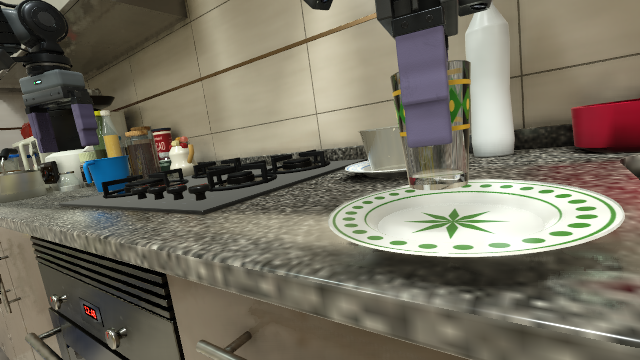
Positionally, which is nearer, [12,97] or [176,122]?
[176,122]

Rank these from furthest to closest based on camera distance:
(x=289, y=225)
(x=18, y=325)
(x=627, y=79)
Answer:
(x=18, y=325) > (x=627, y=79) > (x=289, y=225)

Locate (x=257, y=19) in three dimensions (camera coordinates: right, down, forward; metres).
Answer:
(-0.195, -0.502, 0.992)

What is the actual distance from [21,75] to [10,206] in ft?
3.28

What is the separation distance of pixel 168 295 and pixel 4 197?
1.21 m

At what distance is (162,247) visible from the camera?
31.8 centimetres

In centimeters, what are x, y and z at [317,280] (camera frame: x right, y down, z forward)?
(-0.2, 6.4, 20.2)

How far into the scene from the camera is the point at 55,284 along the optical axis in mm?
687

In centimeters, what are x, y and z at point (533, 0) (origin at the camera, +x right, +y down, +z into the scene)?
(40.3, -33.9, 60.0)

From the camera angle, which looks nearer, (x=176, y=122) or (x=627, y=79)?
(x=627, y=79)

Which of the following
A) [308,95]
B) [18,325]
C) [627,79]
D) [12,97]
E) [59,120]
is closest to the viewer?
[627,79]

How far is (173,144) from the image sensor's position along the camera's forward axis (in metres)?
1.18

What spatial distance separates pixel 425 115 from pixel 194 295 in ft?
1.01

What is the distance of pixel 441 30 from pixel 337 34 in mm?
715

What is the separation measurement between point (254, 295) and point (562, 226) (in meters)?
0.21

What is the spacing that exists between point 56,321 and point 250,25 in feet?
3.11

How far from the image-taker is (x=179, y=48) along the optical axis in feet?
4.09

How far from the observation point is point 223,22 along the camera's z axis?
3.541 ft

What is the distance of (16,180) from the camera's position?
1.16 meters

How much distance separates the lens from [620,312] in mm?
131

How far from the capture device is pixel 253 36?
101.5 cm

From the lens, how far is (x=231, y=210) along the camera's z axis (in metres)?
0.45

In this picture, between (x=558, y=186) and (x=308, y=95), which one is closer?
(x=558, y=186)
